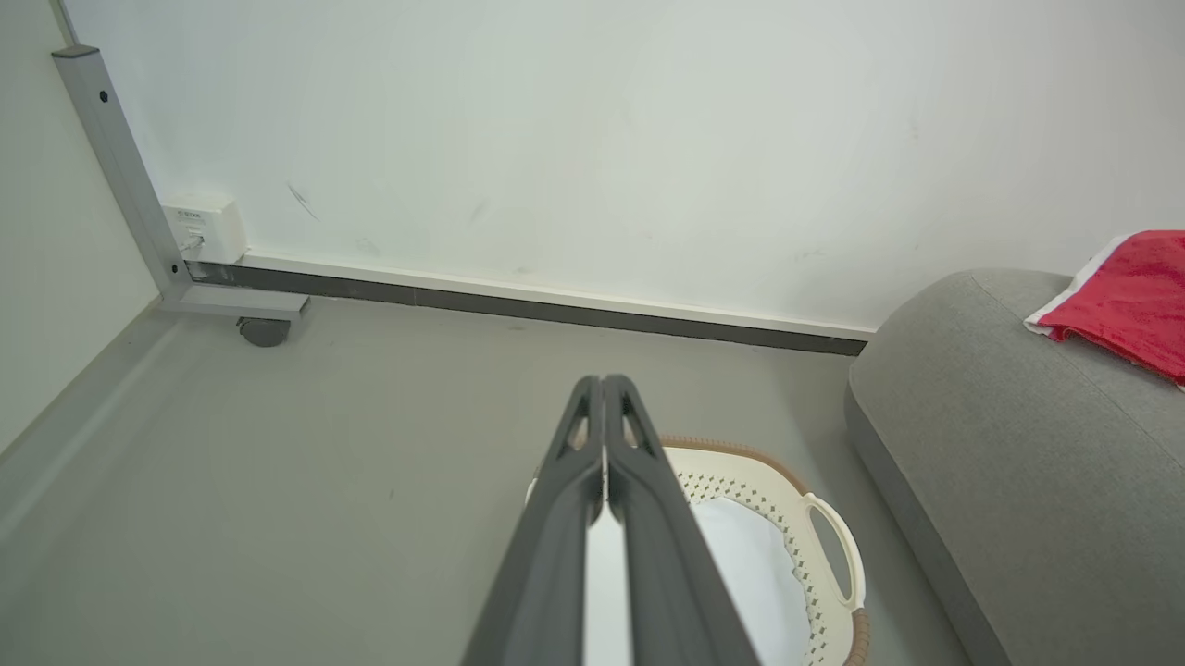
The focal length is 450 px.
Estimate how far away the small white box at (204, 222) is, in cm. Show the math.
Real span ≈ 9.9 cm
Endpoints: (204, 195), (204, 261)
Span in pixels = 261 - 195 = 66 px
Depth = focal length * real span / span in pixels = 450 * 9.9 / 66 = 67.5 cm
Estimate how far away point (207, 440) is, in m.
0.544
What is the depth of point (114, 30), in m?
0.518
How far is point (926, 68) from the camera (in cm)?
59.4
